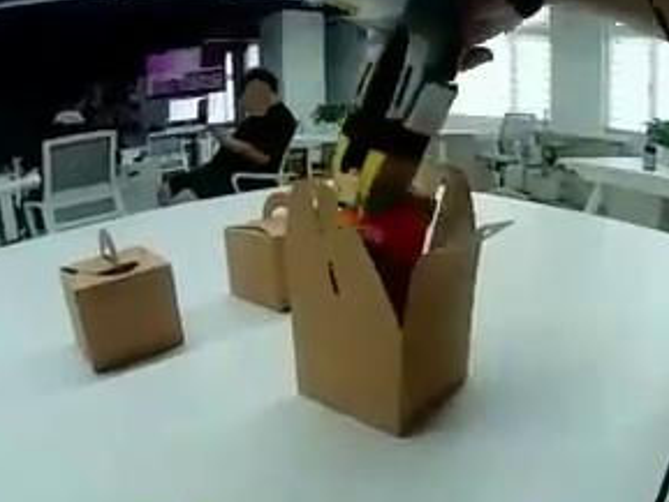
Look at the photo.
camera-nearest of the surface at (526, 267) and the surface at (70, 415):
The surface at (70, 415).
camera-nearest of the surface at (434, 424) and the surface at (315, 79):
The surface at (434, 424).
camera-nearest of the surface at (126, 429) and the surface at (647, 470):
The surface at (647, 470).
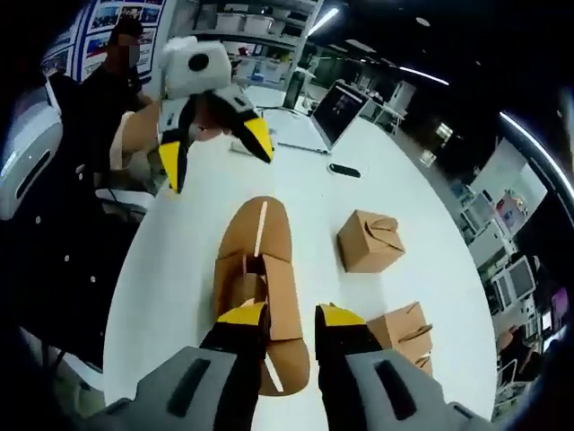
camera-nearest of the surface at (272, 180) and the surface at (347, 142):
The surface at (272, 180).
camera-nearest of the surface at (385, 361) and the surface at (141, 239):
The surface at (385, 361).
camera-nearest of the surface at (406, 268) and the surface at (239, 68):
The surface at (406, 268).
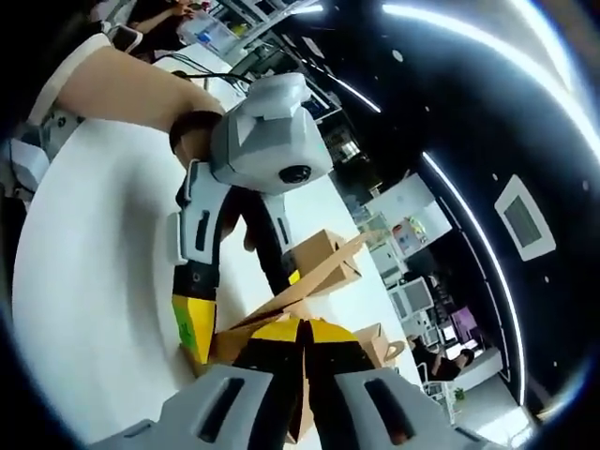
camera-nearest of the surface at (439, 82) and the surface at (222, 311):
The surface at (222, 311).
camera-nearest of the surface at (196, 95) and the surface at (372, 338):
The surface at (196, 95).
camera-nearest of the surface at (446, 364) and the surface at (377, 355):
The surface at (377, 355).
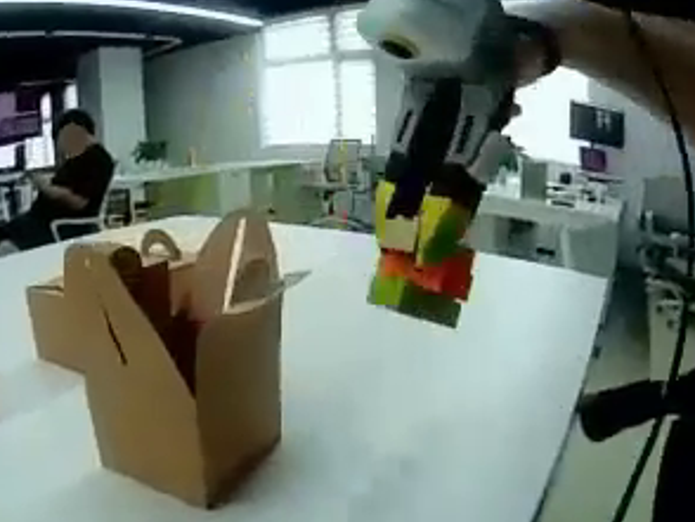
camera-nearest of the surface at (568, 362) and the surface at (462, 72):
The surface at (462, 72).
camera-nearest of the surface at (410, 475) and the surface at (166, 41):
The surface at (410, 475).
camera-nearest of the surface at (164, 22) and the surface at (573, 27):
The surface at (573, 27).
